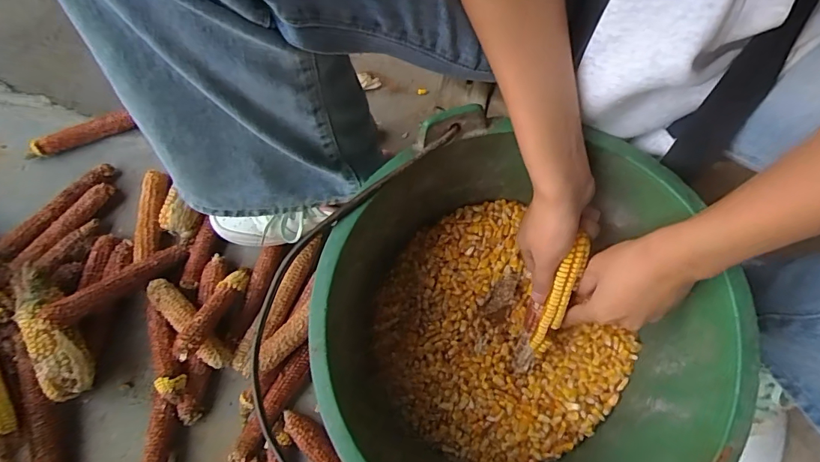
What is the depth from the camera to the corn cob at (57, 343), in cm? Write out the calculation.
Edge pixels: (24, 264), (77, 396)
Real size parallel to the image plane ≈ 16.6 cm
Size in pixels = √((77 - 24)² + (396 - 264)²) = 142 px
Focal length ≈ 450 px
Depth = focal length · real size / size in pixels = 450 · 16.6 / 142 = 52.6 cm
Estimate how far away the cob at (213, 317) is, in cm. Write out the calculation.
Edge pixels: (246, 268), (176, 358)
Real size parallel to the image plane ≈ 13.1 cm
Size in pixels = √((246 - 176)² + (358 - 268)²) = 114 px
Depth = focal length · real size / size in pixels = 450 · 13.1 / 114 = 51.7 cm
